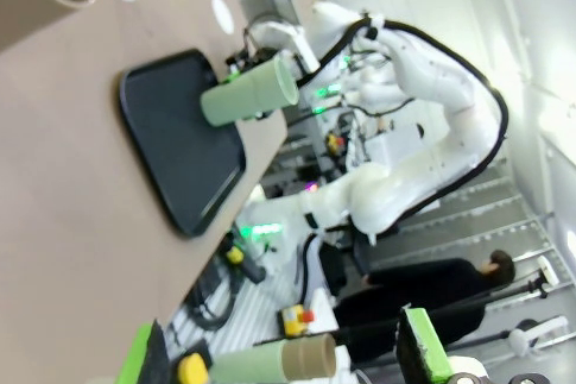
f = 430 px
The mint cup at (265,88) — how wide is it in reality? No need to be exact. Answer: 75 millimetres
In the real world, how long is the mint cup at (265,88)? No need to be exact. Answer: 174 millimetres
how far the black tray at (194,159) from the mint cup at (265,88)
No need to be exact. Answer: 177 millimetres
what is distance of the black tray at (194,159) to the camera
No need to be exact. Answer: 710 millimetres
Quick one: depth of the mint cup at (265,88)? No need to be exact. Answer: 746 millimetres
